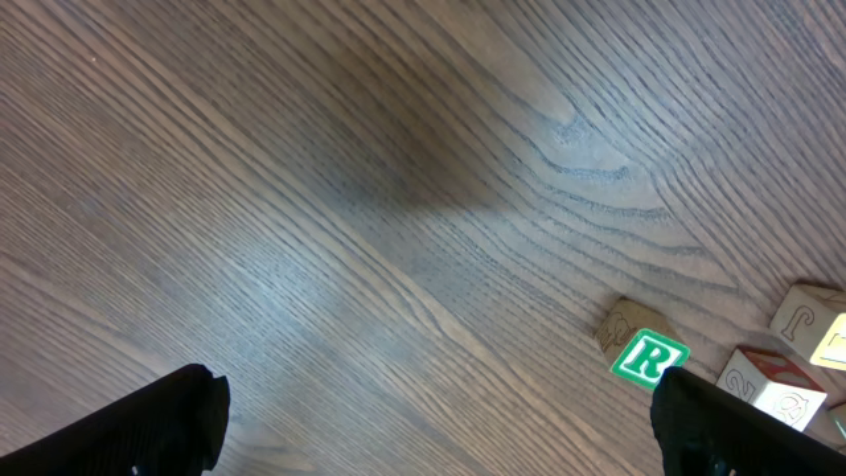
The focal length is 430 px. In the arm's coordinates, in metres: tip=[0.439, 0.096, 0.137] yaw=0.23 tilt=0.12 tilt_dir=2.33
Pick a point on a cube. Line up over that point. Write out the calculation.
Cube: at (762, 377)
Where the gripper would land: (440, 209)
Gap right in the picture ~ 0.170 m
Gap up in the picture ~ -0.079 m
Picture right, in the arm's axes = (cos(yaw), sin(yaw)) = (cos(0.23), sin(0.23)) = (0.974, 0.228)
Picture up, in the arm's axes = (-sin(yaw), cos(yaw)) = (-0.228, 0.974)
Move = gap right * picture right + gap up * picture up = 0.170 * (0.974, 0.228) + (-0.079) * (-0.228, 0.974) = (0.184, -0.038) m
Goal = tip + move = (0.439, 0.096) + (0.184, -0.038) = (0.623, 0.058) m
Length of the move = sqrt(0.184**2 + (-0.038)**2) = 0.188 m
Lined up before moving (within 0.02 m)? 0.188 >= 0.02, so no
